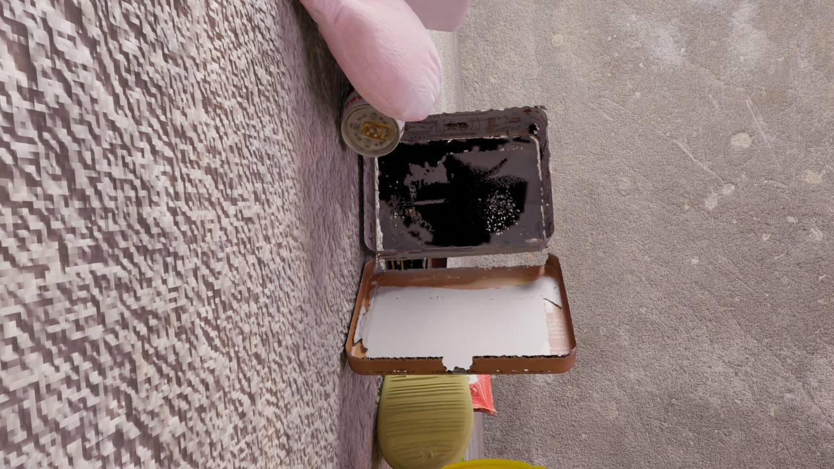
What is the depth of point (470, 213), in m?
0.479
